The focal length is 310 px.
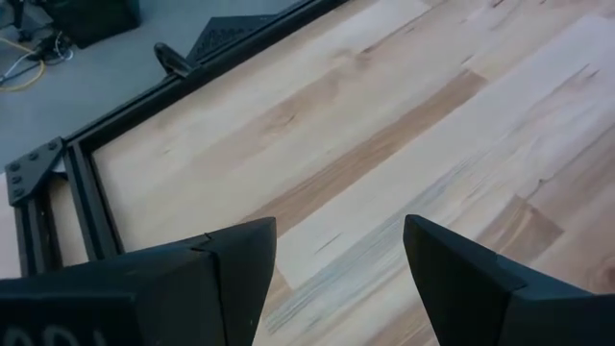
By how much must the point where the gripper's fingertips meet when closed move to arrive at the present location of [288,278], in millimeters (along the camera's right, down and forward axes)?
(-27, 61, 135)

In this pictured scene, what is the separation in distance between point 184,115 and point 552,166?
1.212 feet

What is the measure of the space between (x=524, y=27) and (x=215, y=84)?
0.360 m

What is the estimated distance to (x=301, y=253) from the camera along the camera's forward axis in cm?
25.4

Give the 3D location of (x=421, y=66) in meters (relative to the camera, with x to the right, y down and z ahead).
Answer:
(0.120, -0.119, 0.337)

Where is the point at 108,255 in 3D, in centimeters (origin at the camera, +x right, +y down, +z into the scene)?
(-17.6, 6.8, 26.7)

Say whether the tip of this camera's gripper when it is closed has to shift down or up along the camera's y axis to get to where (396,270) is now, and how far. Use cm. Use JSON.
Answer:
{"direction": "down", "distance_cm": 5.2}

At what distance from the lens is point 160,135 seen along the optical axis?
355 millimetres

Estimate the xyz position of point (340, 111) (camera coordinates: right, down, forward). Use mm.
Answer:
(31, -68, 325)

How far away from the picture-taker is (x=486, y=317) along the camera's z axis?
0.063 metres

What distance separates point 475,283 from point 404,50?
341mm

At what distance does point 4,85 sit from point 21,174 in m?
2.675

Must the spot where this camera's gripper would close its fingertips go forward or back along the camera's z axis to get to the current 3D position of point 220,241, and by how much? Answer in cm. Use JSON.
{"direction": "back", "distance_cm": 3.3}

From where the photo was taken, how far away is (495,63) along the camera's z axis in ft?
1.052

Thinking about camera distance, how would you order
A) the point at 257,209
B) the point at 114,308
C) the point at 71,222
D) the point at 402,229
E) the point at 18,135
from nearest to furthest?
the point at 114,308, the point at 402,229, the point at 257,209, the point at 71,222, the point at 18,135

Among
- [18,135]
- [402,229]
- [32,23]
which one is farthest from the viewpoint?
[32,23]

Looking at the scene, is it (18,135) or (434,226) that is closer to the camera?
(434,226)

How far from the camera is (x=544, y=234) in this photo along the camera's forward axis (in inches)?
8.95

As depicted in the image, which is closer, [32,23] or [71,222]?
[71,222]

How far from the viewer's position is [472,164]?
0.267 metres

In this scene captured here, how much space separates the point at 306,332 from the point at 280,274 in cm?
4.7

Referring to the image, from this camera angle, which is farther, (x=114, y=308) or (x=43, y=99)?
(x=43, y=99)

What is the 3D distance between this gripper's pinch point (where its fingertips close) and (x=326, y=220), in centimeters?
15.6

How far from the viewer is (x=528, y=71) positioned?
0.307 m

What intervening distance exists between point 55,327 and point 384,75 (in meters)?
0.348

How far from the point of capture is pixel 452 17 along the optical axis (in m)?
0.370

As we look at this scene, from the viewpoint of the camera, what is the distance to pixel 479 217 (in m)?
0.242
